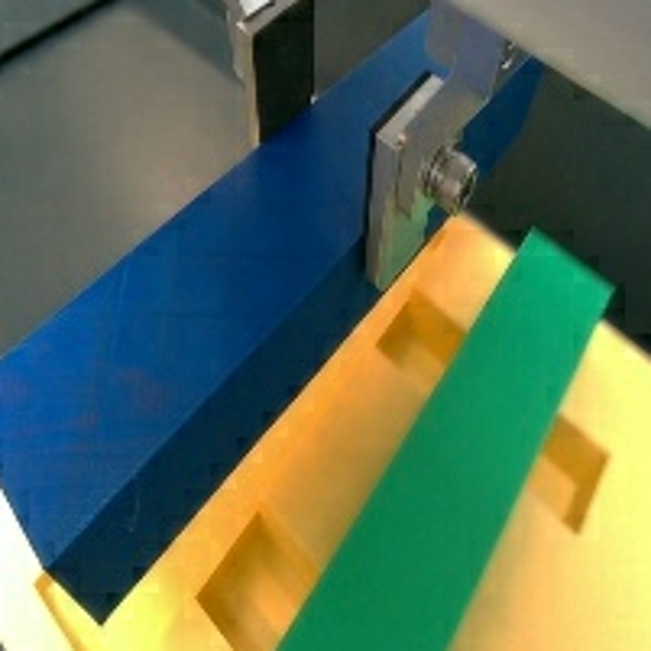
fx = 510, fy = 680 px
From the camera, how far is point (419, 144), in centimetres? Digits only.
10.7

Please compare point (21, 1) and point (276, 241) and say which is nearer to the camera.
point (276, 241)

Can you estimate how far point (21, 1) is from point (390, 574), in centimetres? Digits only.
39.8

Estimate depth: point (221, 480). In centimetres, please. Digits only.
12.3

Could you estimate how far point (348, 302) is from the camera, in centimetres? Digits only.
13.5

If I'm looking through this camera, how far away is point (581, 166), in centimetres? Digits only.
28.4

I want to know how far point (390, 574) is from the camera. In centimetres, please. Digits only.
15.1

